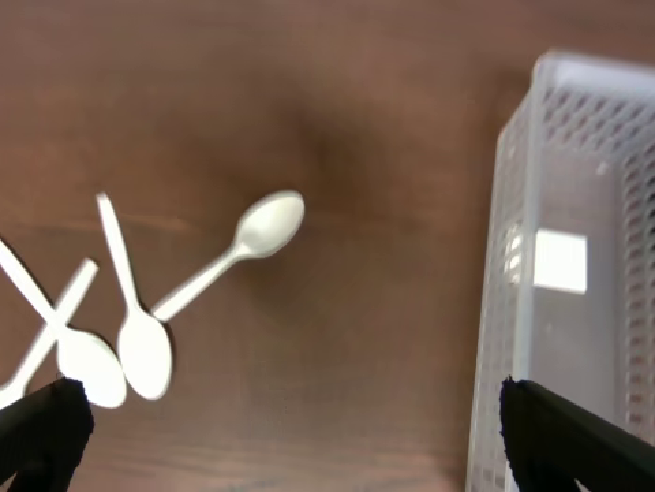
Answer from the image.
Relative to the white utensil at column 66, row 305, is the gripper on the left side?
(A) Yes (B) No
B
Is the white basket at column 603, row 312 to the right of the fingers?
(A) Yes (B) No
A
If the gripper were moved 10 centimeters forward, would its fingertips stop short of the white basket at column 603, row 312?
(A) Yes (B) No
A
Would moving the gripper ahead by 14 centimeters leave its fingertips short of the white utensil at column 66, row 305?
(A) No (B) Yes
B
